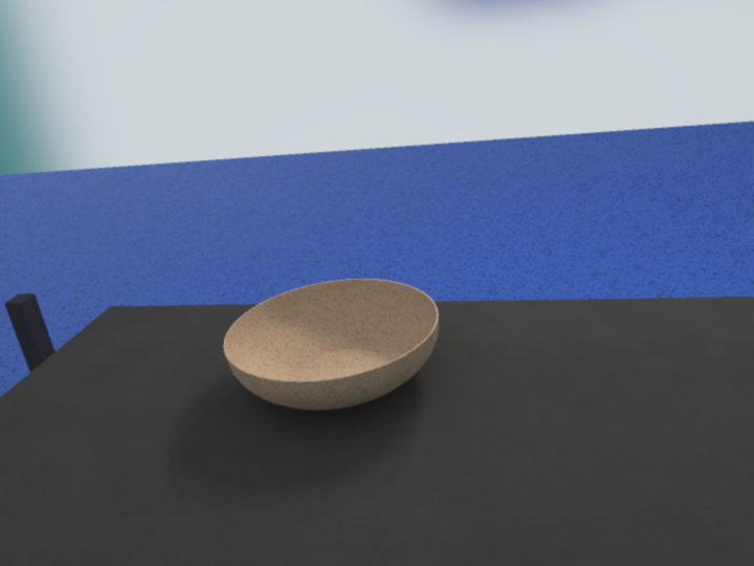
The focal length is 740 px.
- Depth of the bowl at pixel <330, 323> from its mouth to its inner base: 6.5 cm
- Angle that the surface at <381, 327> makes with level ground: 35°
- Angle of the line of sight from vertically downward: 66°
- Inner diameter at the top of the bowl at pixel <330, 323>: 22.8 cm
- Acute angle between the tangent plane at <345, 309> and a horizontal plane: 52°
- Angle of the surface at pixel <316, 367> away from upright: 90°
